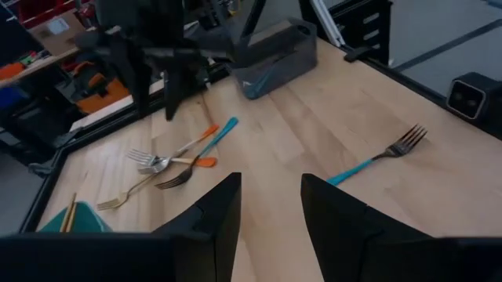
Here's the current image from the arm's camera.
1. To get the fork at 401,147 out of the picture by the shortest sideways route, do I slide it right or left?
right
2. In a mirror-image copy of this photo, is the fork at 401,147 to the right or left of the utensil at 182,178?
left
